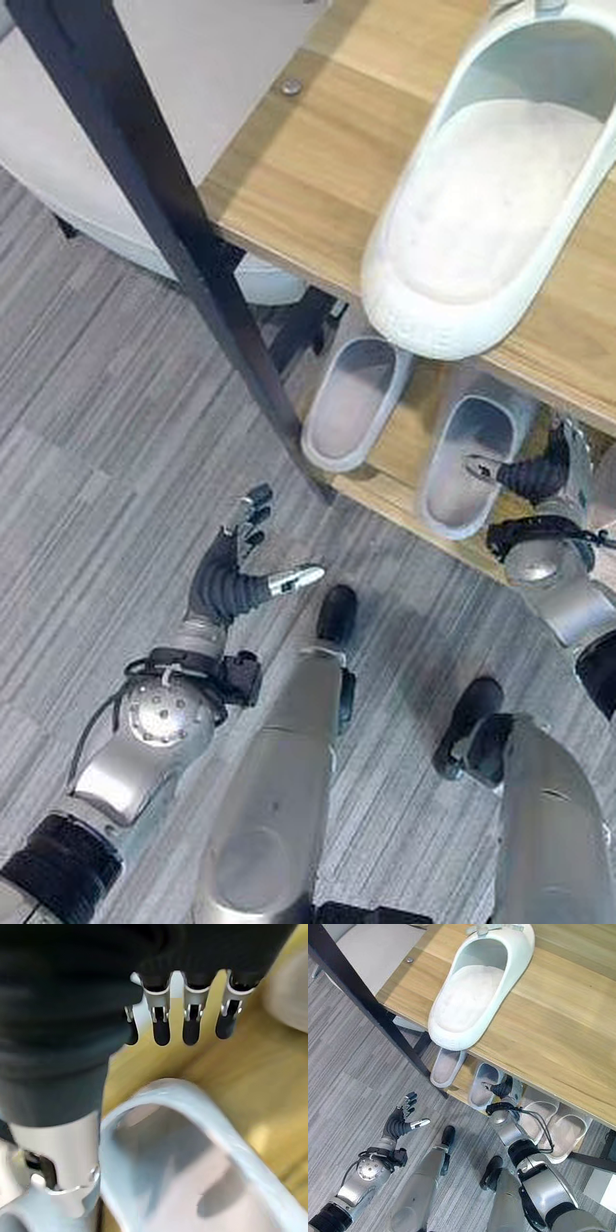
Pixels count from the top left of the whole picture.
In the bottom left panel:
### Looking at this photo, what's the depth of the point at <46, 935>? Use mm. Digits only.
38

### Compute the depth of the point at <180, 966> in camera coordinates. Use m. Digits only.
0.069

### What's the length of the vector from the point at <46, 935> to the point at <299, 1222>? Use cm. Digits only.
13.9

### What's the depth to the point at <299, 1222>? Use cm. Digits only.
9.7

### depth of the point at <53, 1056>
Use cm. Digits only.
4.8

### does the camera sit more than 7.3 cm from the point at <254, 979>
Yes.

